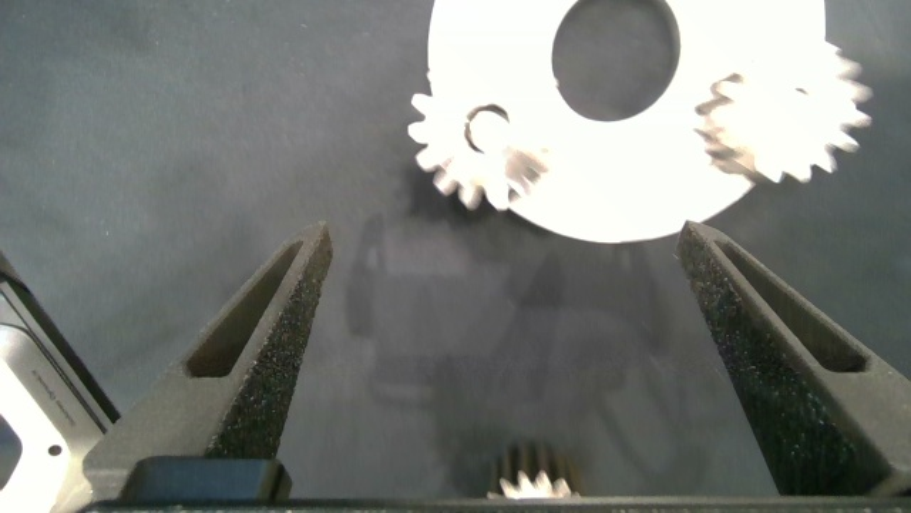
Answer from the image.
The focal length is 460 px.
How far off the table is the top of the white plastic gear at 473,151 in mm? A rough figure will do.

15 mm

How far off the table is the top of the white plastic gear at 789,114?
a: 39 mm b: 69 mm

a: 39 mm

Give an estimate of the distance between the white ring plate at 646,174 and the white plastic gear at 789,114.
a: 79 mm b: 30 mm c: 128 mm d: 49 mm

d: 49 mm

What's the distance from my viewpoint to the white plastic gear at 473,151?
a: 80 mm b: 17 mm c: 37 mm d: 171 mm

d: 171 mm

